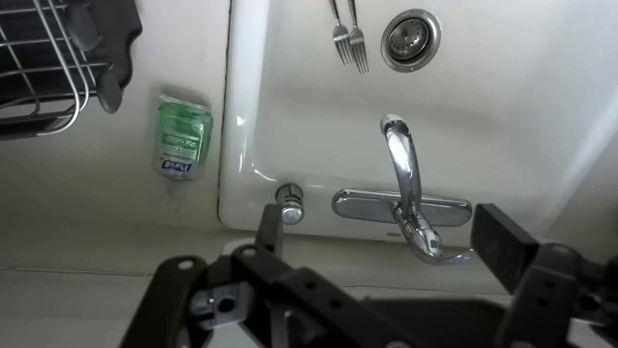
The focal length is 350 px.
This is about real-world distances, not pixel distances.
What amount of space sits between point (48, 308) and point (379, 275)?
0.485 m

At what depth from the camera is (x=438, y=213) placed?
24.47 inches

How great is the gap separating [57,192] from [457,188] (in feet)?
2.138

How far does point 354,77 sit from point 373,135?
0.381ft

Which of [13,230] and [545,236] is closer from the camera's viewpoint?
[13,230]

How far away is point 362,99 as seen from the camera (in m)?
0.697

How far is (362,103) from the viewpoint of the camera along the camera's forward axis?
699mm

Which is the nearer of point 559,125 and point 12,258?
point 12,258

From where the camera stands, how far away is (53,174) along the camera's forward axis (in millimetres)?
525

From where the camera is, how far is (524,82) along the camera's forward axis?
2.299ft

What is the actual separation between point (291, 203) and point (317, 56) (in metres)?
0.284

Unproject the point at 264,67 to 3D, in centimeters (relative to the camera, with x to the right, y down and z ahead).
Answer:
(-6.3, -14.6, 47.9)

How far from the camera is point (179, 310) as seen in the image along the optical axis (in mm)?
89

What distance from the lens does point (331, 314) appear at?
0.082 m

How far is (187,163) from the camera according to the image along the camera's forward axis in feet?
1.619

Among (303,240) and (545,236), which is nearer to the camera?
(303,240)

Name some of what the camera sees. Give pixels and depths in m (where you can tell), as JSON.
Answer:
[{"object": "dish rack", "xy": [53, 72], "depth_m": 0.410}, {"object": "clear Purell bottle", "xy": [182, 140]}, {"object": "chrome faucet", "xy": [405, 169], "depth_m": 0.404}]

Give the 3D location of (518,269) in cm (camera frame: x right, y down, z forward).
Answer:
(7.4, 3.4, 12.7)
